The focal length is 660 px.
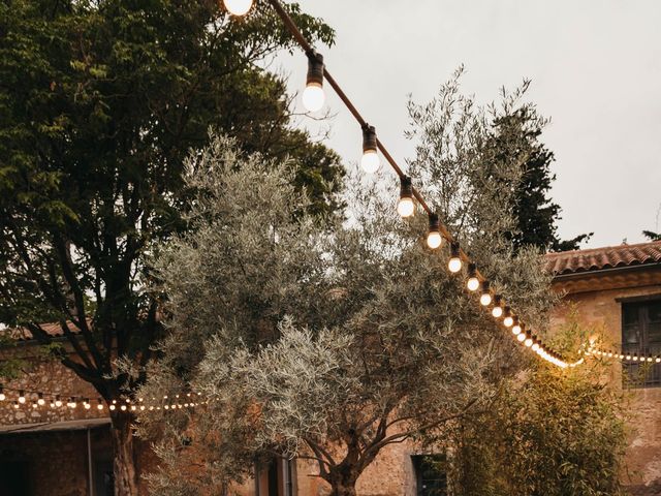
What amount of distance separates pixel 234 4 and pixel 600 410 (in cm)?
886

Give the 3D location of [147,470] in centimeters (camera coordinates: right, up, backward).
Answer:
(-391, -475, -1402)

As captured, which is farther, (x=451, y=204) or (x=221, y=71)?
(x=221, y=71)

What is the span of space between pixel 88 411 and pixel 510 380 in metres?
10.0

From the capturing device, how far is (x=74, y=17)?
995 centimetres

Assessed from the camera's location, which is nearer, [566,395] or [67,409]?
[566,395]

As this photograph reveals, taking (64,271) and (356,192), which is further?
(64,271)

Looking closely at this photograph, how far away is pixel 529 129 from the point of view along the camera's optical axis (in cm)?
913

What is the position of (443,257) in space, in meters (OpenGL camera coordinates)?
(1.35, -0.12, -7.82)

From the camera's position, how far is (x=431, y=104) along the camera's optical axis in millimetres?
8820

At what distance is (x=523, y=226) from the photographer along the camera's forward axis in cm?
2097

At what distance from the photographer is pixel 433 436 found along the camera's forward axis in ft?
29.0

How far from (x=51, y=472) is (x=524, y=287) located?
39.5 ft

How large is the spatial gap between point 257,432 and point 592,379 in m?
5.65

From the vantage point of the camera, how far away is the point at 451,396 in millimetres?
7691

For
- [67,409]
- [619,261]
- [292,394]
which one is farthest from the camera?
[67,409]

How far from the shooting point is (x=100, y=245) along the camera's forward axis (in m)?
11.3

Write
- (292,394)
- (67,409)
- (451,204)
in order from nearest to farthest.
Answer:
1. (292,394)
2. (451,204)
3. (67,409)

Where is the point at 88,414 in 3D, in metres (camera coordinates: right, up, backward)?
(-5.42, -3.74, -14.72)

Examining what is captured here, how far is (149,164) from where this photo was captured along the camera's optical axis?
11281 mm

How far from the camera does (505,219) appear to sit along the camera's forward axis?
8.25 metres

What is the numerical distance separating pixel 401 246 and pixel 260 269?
5.91 feet

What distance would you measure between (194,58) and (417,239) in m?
5.32
